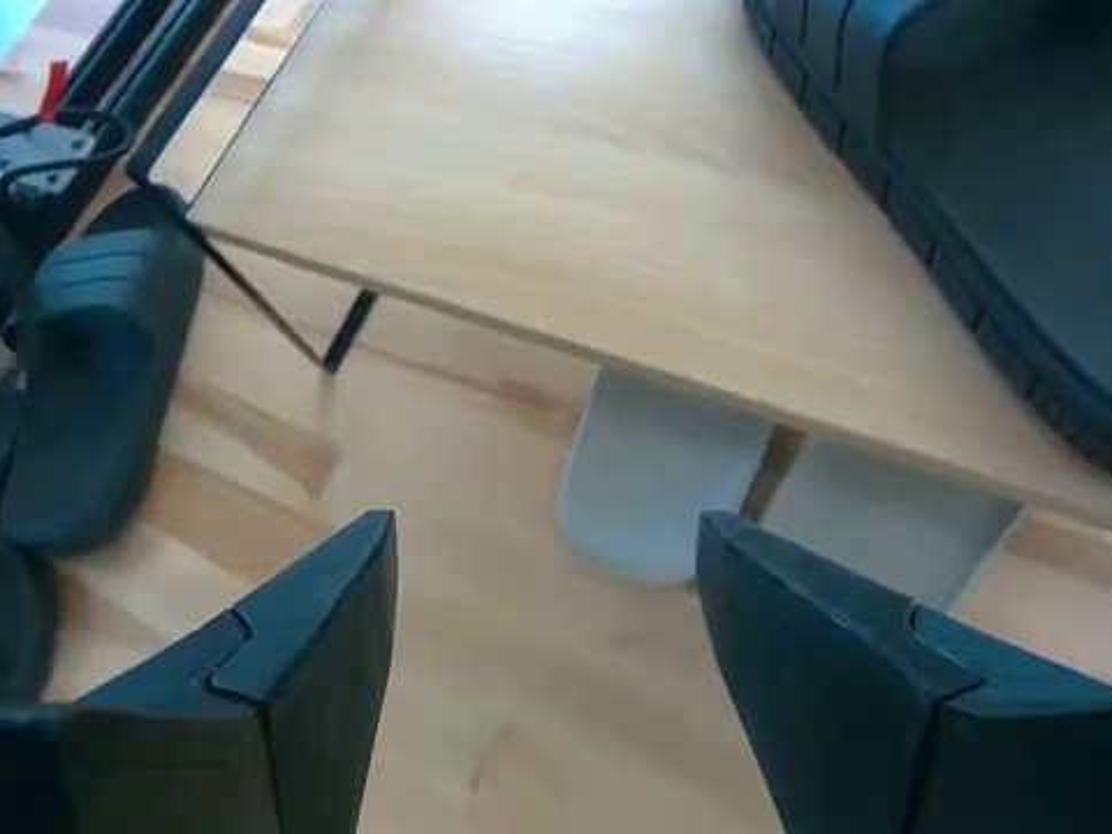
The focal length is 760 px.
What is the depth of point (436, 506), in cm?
40.0
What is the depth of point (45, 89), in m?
0.597
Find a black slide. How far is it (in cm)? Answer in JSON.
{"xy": [119, 279], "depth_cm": 43.5}
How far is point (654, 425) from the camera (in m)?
0.379
